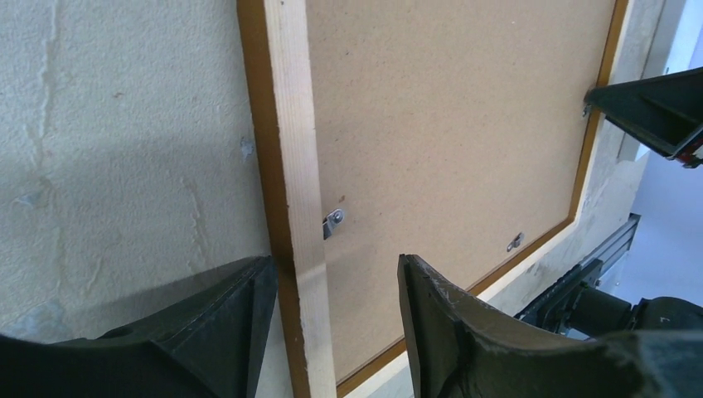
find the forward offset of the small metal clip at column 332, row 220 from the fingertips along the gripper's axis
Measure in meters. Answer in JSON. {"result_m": 0.020}
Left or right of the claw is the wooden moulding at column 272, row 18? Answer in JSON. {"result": "left"}
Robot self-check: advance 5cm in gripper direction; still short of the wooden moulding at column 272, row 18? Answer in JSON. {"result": false}
